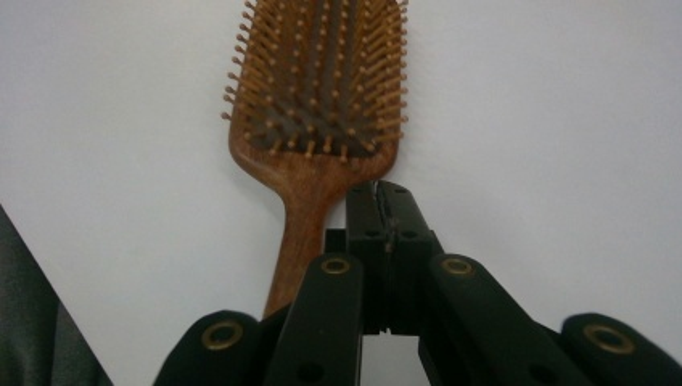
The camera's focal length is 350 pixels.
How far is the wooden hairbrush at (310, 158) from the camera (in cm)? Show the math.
Physical span ≈ 7.5 cm
Edges: (234, 158), (394, 158)
Span in the image = 394 − 234 = 160 px
Distance = focal length × physical span ÷ span in the image = 350 × 7.5 ÷ 160 = 16.4 cm
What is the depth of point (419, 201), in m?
0.174
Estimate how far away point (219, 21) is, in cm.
20.6
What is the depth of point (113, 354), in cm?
14.4
